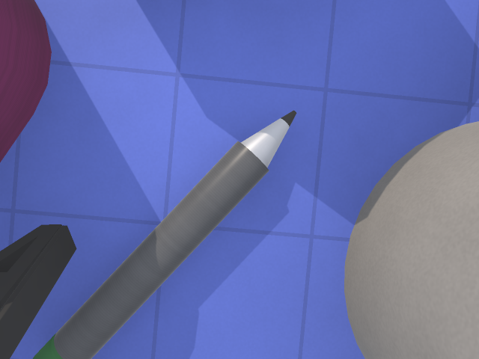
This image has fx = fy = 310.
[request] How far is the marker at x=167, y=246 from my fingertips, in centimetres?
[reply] 2.1 centimetres
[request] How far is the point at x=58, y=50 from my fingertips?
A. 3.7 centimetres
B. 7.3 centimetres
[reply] B. 7.3 centimetres
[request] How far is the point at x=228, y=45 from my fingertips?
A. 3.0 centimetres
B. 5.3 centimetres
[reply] B. 5.3 centimetres
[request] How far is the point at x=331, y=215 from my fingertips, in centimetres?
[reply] 2.6 centimetres
